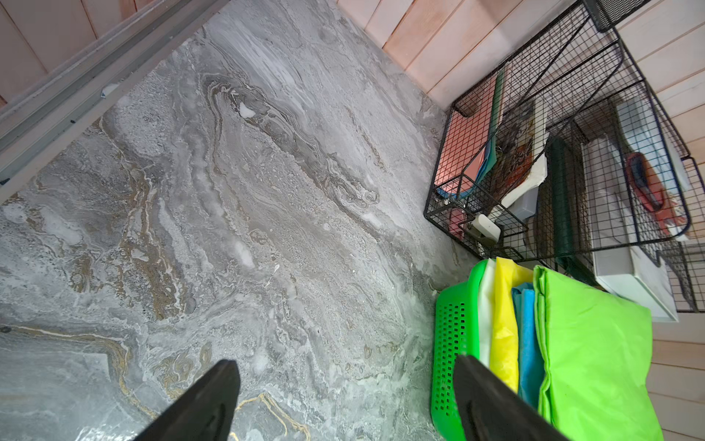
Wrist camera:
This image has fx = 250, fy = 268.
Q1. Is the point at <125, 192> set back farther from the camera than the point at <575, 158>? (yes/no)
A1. no

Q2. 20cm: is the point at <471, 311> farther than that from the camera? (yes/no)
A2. yes

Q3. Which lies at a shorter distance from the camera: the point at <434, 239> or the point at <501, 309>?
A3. The point at <501, 309> is nearer the lens.

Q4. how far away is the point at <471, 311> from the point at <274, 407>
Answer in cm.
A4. Roughly 24.9cm in a straight line.

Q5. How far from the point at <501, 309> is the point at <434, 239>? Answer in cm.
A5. Around 16.6cm.

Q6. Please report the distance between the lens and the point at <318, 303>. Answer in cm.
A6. Somewhere near 31.3cm.

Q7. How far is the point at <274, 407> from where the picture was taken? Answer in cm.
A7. Roughly 26.4cm.

